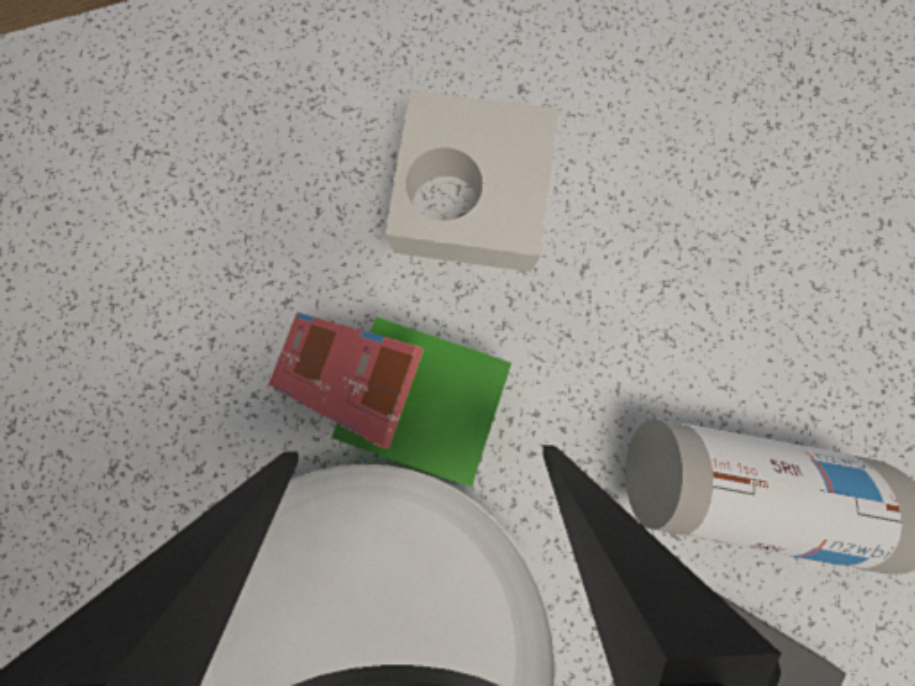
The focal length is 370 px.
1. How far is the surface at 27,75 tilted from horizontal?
0 degrees
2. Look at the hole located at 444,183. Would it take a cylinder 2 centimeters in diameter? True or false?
true
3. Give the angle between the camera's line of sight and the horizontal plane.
84 degrees
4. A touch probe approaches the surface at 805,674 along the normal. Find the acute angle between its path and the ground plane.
90 degrees
